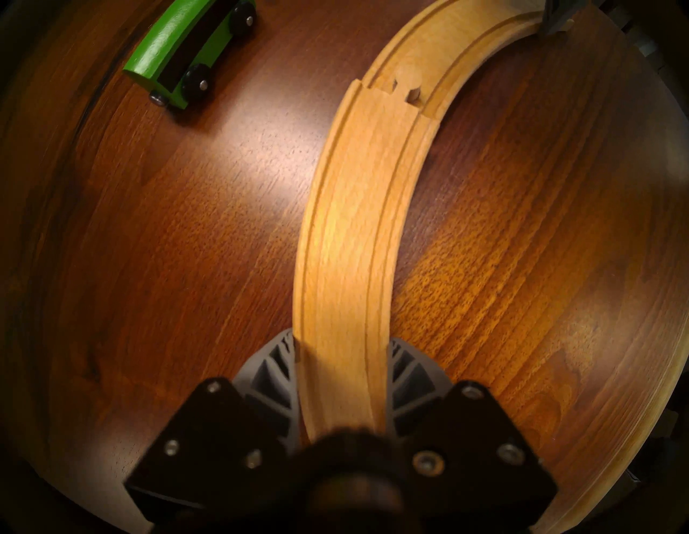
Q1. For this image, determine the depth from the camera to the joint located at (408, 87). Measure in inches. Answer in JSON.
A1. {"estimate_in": 4.1}

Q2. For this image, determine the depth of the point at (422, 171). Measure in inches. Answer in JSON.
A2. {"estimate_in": 4.8}

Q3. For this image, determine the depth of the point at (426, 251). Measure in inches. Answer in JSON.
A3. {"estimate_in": 4.8}

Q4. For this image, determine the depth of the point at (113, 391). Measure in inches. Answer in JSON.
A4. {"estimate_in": 5.1}

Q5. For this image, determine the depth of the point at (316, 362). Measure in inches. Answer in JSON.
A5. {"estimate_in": 4.4}

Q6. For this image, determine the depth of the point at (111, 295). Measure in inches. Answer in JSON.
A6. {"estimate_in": 5.0}

